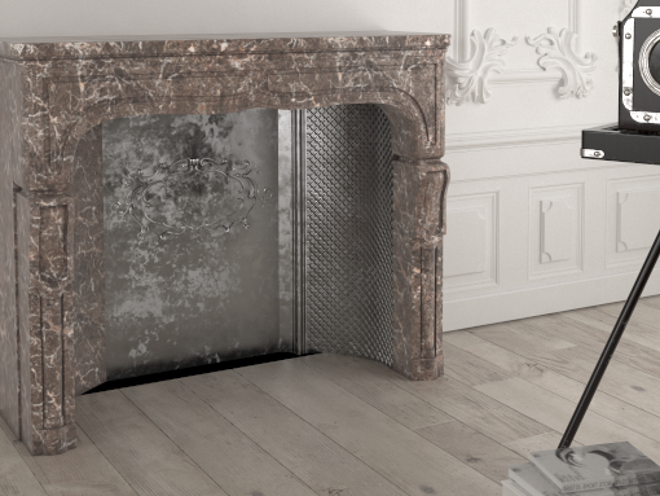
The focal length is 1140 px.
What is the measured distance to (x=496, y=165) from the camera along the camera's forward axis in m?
4.72

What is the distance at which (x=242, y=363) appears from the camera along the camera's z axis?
14.5 feet

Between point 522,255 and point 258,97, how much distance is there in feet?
5.54

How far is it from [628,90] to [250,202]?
1783mm

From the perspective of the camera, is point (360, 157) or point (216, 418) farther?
point (360, 157)

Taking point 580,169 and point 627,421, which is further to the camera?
point 580,169

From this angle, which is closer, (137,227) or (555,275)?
(137,227)

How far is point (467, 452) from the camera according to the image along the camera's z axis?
3574mm

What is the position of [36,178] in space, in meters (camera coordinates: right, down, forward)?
(-0.86, -0.21, 3.39)

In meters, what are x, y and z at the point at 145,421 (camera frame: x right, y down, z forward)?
(-0.60, 0.55, 3.85)

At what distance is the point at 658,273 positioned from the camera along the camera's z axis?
208 inches

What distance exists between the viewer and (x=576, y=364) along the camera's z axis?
437 centimetres

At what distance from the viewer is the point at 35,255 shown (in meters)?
3.44

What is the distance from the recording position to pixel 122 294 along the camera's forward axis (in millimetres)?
4204

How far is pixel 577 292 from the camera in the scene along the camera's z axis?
199 inches

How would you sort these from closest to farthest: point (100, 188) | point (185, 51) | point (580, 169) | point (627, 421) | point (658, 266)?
point (185, 51) < point (627, 421) < point (100, 188) < point (580, 169) < point (658, 266)

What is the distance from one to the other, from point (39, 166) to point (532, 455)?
1664 millimetres

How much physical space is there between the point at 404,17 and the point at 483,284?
118cm

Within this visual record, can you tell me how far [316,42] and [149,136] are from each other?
783 millimetres

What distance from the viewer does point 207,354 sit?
4.41 m

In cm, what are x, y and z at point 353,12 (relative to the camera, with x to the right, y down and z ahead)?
(9, -90, 430)

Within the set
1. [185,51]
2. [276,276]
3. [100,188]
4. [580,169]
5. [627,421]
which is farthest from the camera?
[580,169]

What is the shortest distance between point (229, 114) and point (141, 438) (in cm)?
123
